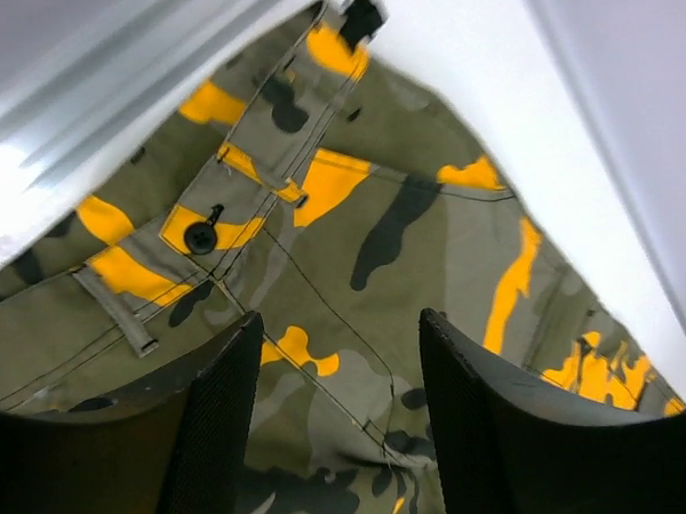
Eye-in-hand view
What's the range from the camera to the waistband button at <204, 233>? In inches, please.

10.3 in

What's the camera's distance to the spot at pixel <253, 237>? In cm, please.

27.3 cm

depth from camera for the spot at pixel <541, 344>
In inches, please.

16.2 in

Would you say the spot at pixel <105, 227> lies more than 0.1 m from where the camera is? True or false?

true

